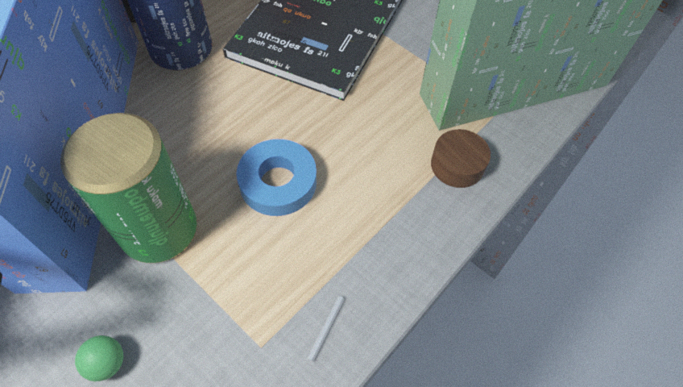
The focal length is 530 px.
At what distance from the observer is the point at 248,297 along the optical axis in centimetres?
43.3

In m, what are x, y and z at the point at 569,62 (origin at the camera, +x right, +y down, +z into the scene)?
(0.212, -0.121, 0.496)

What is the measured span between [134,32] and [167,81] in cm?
8.4

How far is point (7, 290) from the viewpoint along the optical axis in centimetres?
43.3

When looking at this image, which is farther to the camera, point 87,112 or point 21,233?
point 87,112

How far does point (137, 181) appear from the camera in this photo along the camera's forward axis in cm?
34.9

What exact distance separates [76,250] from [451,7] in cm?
35.2

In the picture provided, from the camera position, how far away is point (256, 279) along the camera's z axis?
0.441 meters

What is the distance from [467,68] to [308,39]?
18.9 centimetres

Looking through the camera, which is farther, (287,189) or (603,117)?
(603,117)

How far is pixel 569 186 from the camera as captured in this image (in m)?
1.482

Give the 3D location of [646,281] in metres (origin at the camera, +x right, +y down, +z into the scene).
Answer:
(0.766, 0.222, 1.343)

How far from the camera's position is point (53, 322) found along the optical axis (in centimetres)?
42.1

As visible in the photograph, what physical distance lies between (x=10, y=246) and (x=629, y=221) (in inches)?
57.53

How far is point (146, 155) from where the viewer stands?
35.5 cm

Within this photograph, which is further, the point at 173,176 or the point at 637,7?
the point at 637,7

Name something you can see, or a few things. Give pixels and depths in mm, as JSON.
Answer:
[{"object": "cylinder", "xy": [460, 158], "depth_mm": 479}, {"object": "ball", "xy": [99, 358], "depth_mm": 377}]

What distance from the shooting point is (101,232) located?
0.461 meters
